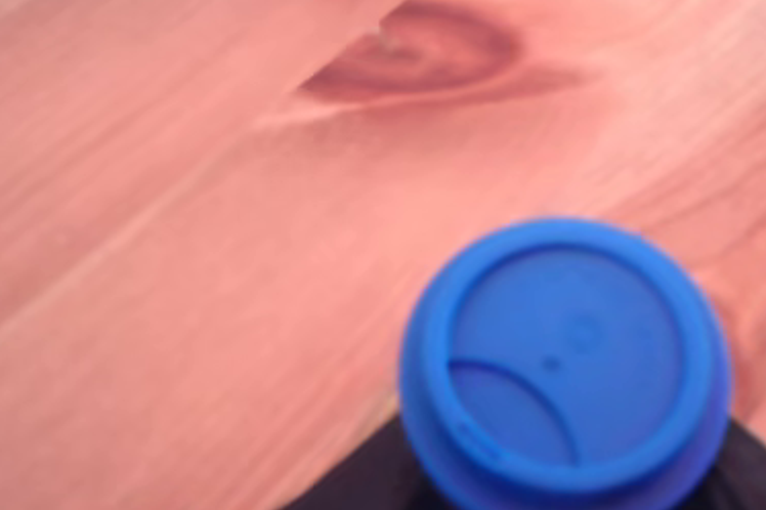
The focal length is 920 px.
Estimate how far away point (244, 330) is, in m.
0.138
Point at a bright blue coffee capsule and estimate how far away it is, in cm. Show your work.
Position in the image: (566, 379)
Opposite edges: (447, 265), (680, 498)
Size in pixels = sqrt((680 - 447)**2 + (498 - 265)**2) = 330 px
Physical size ~ 3.4 cm
Distance = focal length * physical size / size in pixels = 920 * 3.4 / 330 = 9.5 cm
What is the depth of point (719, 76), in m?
0.171
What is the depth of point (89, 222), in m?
0.143
